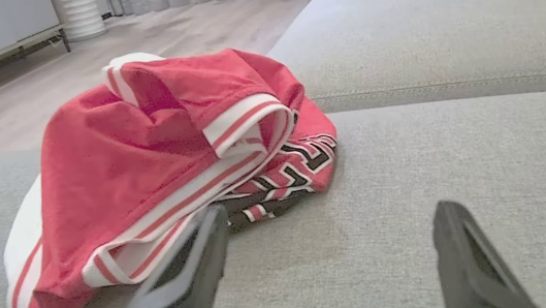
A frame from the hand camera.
**Pick the nearer of point (271, 273) and point (160, 10).**
Between point (271, 273) and point (160, 10), the lens is nearest to point (271, 273).

**Pick the nearer of point (255, 301) and point (456, 26).**
Between point (255, 301) and point (456, 26), the lens is nearest to point (255, 301).

**Pick the nearer of point (352, 140) and point (226, 81).**
Between point (352, 140) and point (226, 81), the lens is nearest to point (226, 81).

**Camera distance of point (301, 265)?**
The photo places point (301, 265) at a depth of 10.3 inches.

